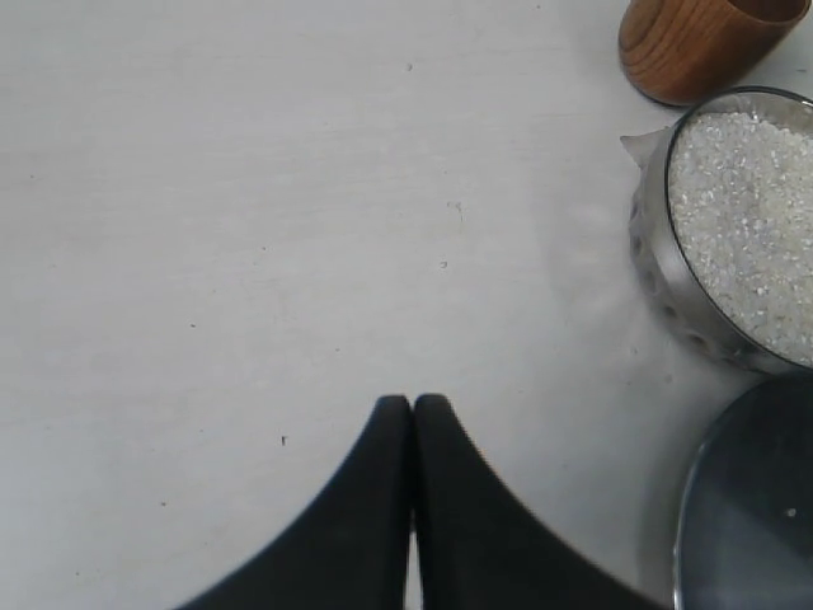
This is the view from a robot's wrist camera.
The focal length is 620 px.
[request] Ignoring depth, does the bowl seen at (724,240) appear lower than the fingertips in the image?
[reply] No.
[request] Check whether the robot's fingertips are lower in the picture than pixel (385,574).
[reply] No.
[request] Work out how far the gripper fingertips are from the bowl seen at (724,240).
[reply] 225 mm.
